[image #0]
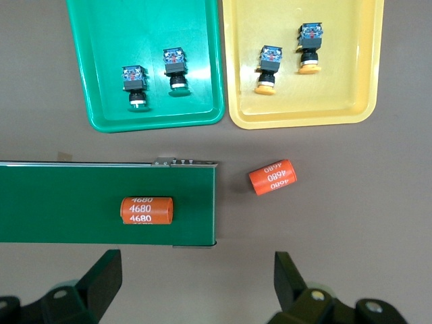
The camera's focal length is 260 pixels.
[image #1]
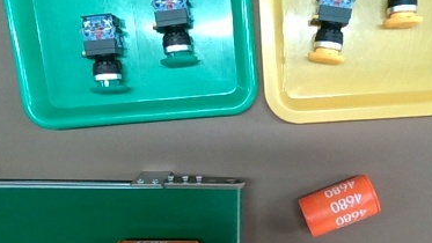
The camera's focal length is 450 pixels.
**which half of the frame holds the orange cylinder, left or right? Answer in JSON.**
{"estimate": "right"}

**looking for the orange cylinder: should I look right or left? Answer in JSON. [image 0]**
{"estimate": "left"}

